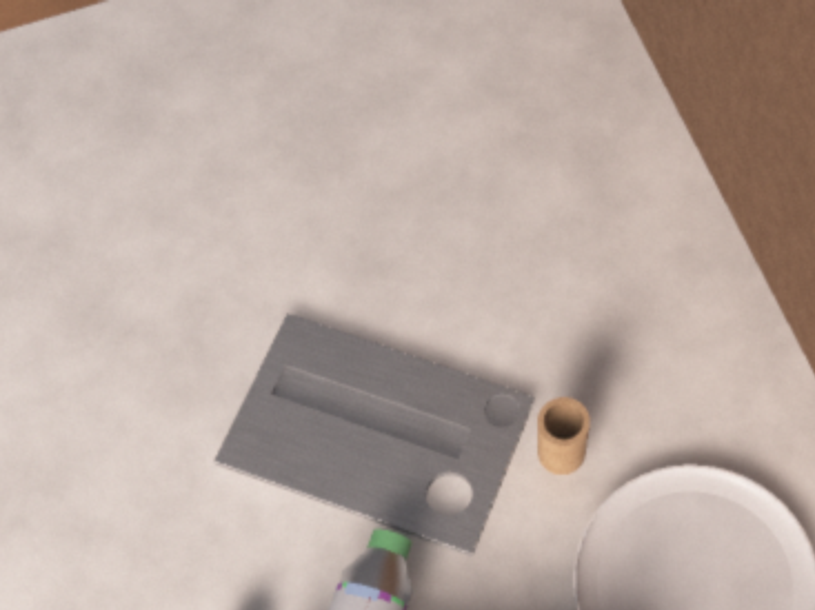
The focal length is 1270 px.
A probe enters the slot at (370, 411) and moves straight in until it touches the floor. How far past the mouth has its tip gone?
0.6 cm

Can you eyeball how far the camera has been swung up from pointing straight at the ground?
28°

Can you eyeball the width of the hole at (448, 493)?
3.5 cm

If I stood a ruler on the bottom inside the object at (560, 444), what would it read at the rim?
6.2 cm

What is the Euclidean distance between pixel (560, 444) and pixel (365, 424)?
16.6 cm

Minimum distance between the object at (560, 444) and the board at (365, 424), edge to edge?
1.5 cm

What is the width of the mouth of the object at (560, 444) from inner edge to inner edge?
2.9 cm

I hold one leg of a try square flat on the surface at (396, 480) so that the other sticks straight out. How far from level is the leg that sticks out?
90°

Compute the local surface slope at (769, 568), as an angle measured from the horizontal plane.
0°

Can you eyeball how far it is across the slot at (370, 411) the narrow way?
2.7 cm

